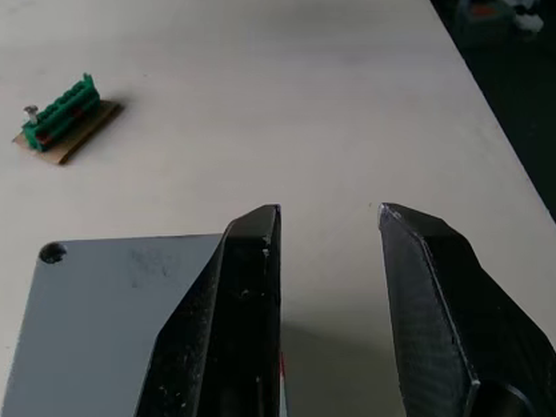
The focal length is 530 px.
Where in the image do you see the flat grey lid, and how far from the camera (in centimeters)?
(110,356), 14.1 centimeters

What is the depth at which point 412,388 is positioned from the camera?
0.080 metres

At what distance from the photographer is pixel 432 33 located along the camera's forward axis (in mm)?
346

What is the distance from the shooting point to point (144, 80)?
0.985 feet

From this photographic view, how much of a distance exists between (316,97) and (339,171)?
5.7 centimetres

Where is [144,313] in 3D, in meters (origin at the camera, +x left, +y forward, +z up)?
(0.037, 0.149, -0.029)

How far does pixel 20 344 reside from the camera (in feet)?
0.467

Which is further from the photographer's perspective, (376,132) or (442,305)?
(376,132)

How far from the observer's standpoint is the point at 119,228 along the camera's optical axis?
0.237 m

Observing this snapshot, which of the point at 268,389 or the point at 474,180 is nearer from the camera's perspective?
the point at 268,389

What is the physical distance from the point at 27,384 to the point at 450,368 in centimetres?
11.4

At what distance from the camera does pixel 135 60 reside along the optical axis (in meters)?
0.311

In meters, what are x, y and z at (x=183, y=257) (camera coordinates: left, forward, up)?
(0.029, 0.160, -0.015)

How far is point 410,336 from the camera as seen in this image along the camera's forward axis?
0.081m

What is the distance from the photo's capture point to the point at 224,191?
253 millimetres

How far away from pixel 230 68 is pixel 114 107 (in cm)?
7.3

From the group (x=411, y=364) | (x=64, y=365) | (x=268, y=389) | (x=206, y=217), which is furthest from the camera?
(x=206, y=217)
